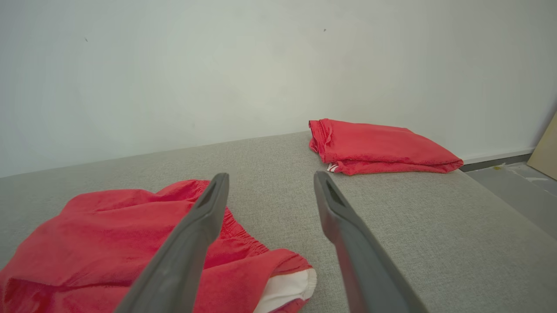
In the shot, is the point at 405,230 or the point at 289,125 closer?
the point at 405,230

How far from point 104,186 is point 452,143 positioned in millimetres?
976

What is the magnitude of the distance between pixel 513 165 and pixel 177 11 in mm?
1271

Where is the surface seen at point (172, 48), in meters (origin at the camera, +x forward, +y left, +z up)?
(0.505, 0.259, 0.301)

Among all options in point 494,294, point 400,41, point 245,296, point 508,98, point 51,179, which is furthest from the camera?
point 508,98

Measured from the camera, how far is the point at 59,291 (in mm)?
173

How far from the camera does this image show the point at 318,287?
0.636 feet

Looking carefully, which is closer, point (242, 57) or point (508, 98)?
point (242, 57)

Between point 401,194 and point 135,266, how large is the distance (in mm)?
308

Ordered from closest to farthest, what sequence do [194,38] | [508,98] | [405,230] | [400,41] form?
1. [405,230]
2. [194,38]
3. [400,41]
4. [508,98]

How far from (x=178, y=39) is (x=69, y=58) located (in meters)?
0.27

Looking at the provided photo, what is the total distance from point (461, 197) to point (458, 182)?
3.5cm

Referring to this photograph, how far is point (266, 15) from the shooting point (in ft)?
1.62

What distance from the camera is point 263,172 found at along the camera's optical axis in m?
0.34

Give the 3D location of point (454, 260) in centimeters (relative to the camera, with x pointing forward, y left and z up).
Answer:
(20.5, -17.3, -8.7)

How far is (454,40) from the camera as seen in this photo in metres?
0.56

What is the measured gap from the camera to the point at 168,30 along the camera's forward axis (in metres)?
0.49

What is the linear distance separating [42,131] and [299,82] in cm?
72.4

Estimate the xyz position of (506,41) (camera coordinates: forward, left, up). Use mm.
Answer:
(572, -655, 380)

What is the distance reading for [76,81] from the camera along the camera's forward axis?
510 millimetres

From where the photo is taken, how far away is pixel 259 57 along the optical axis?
1.763 ft

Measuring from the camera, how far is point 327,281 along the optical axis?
0.648 ft

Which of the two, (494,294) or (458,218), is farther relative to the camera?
(458,218)
